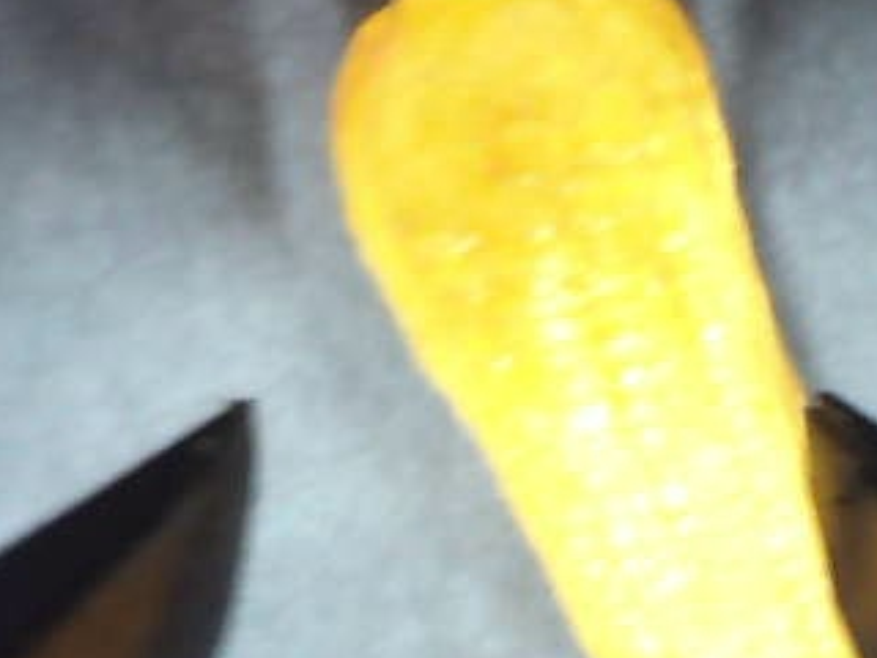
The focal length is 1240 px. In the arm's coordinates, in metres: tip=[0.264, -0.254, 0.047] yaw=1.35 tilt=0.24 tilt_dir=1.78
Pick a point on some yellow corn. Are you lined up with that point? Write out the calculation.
Yellow corn: pixel (533, 152)
Where the gripper would land: (532, 439)
Error right in the image ≈ -0.001 m
Error up in the image ≈ 0.033 m
Image right, in the arm's axes = (cos(yaw), sin(yaw)) = (cos(1.35), sin(1.35)) = (0.219, 0.976)
Image up, in the arm's axes = (-sin(yaw), cos(yaw)) = (-0.976, 0.219)
Move = error right · image right + error up · image up = -0.001 · (0.219, 0.976) + 0.033 · (-0.976, 0.219) = (-0.032, 0.006) m
Target = tip + move = (0.264, -0.254) + (-0.032, 0.006) = (0.232, -0.248) m
Length of the move = √((-0.032)² + 0.006²) = 0.033 m
Lined up (within 0.02 m)? 0.033 ≥ 0.02, so no
